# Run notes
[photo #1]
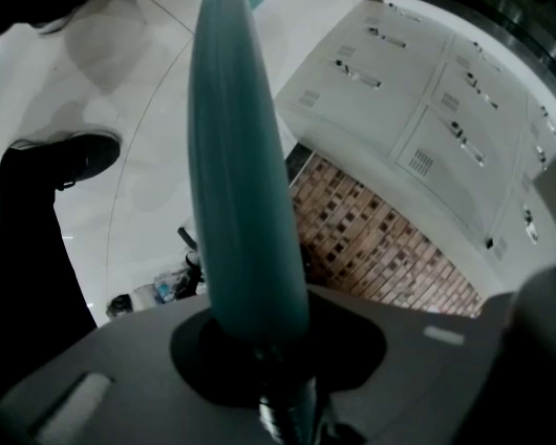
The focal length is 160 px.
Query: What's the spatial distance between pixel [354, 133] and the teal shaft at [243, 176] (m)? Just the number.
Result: 0.52
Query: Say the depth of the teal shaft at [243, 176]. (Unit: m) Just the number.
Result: 0.07
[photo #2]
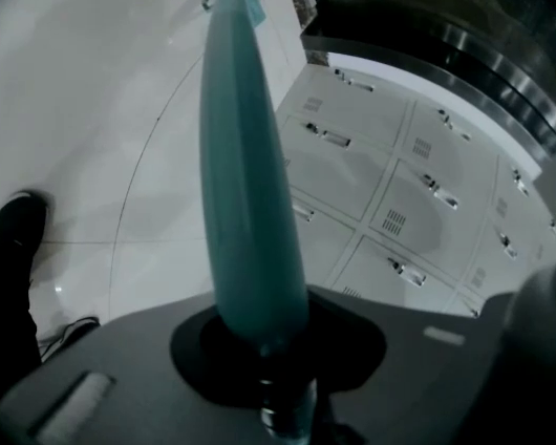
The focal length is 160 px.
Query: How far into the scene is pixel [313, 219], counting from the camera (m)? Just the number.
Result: 0.51
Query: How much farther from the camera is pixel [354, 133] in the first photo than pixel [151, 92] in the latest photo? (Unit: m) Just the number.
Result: 0.23
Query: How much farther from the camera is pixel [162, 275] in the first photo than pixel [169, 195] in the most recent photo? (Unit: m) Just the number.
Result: 0.37
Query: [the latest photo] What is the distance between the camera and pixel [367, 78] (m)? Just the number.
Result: 0.45
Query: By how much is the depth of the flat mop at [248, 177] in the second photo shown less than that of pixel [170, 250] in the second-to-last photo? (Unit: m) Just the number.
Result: 0.61
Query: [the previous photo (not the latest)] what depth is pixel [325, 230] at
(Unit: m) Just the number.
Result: 0.90
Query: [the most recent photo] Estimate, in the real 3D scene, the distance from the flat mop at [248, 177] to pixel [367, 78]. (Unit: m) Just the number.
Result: 0.77
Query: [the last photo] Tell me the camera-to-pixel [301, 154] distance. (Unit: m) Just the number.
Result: 0.53
